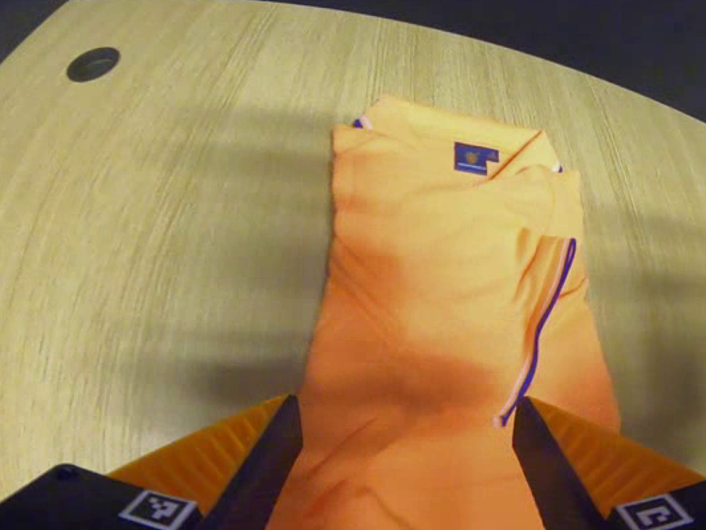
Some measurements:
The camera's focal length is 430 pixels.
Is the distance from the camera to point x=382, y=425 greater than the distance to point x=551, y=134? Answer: No.
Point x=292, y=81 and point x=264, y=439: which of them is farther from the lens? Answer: Point x=292, y=81.
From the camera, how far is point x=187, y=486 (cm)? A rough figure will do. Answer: Approximately 9 cm.
